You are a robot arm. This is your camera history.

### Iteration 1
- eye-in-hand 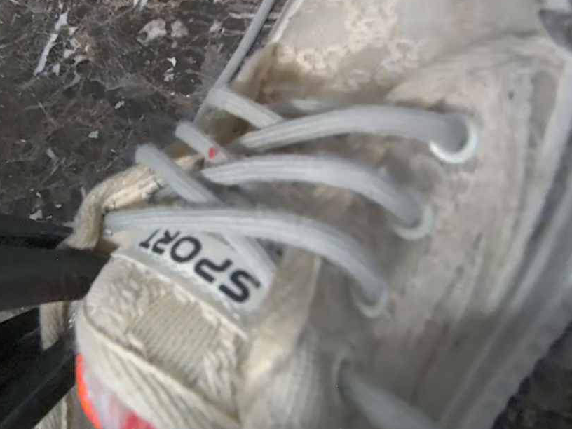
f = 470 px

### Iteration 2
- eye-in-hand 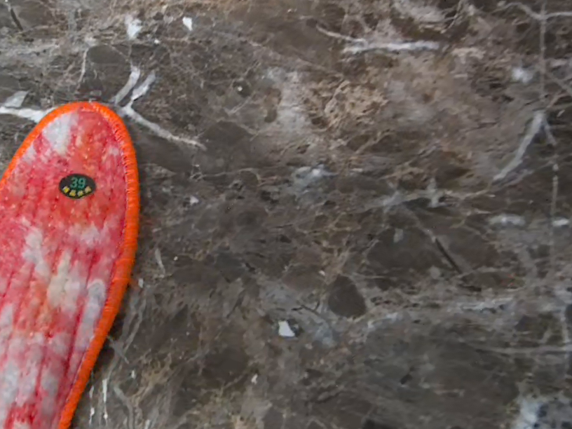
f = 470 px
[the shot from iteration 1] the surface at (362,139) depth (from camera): 108 millimeters.
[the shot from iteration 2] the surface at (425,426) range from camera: 226 millimeters.
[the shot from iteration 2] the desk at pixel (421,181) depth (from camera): 255 millimeters.
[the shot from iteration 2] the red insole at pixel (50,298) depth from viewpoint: 185 millimeters.
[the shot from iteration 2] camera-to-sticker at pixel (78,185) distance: 209 millimeters.
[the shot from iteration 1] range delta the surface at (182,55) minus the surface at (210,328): 141 millimeters.
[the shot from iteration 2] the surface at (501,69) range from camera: 279 millimeters.
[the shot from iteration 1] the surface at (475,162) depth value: 102 millimeters.
